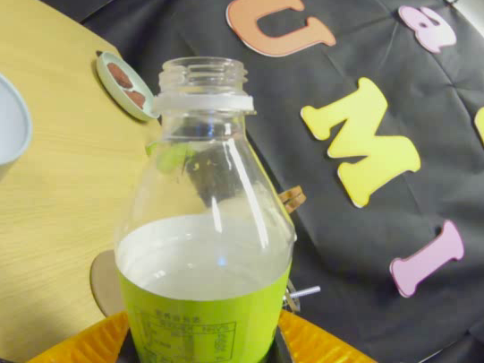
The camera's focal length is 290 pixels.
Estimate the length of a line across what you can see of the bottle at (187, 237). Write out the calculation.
Real size ≈ 6.0 cm
Edge pixels: (120, 223), (290, 259)
Apparent size = √((290 - 120)² + (259 - 223)²) = 174 px
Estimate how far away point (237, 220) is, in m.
0.09
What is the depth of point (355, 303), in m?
0.70
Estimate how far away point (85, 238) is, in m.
0.27
